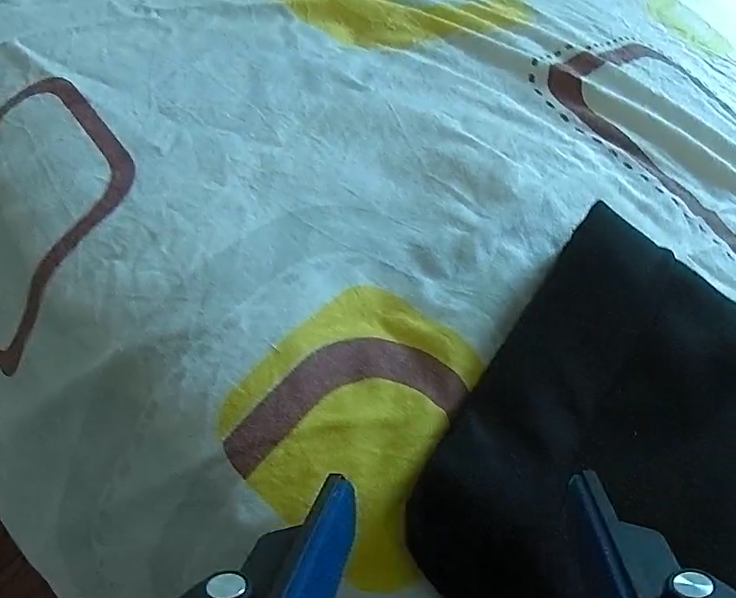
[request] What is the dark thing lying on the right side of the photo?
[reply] It looks like a piece of folded black cloth, possibly a garment.
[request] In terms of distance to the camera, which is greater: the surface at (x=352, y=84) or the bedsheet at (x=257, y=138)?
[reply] surface at (x=352, y=84)
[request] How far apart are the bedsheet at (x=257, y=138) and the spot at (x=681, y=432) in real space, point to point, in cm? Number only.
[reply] 19
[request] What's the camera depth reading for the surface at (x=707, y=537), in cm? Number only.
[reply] 13
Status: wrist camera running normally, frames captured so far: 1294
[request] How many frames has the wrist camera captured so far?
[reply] The wrist camera has captured 1294 frames so far.
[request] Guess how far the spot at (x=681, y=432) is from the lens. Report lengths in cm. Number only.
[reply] 15
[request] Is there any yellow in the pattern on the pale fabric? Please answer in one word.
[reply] Yes
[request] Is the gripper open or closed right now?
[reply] The gripper is open, with a clear gap between its two fingers.
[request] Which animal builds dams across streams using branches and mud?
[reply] The beaver
